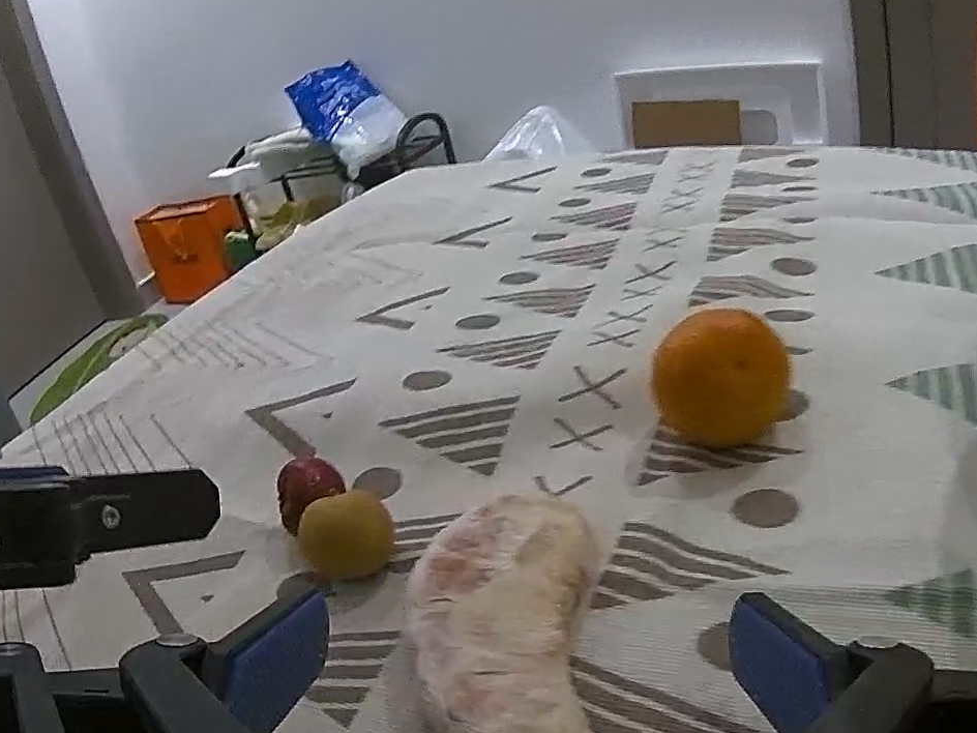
Input: Which side of the orange near [719, 364] would you tap to send it toward the middle of the picture, left or right?
Output: right
Input: Which image half, right or left, should the arm drop a lid in so it is on the other side from the orange near [719, 364]?
Output: left
Input: If the dark fruit near [305, 476] were slid sideways to the nearer side edge of the photo, which edge would it reach, left or right?
Output: left
Input: Sorting by position in the frame with the highest in the image listed first, which of the orange near [719, 364] or the green fruit near [346, 533] comes first?
Output: the orange
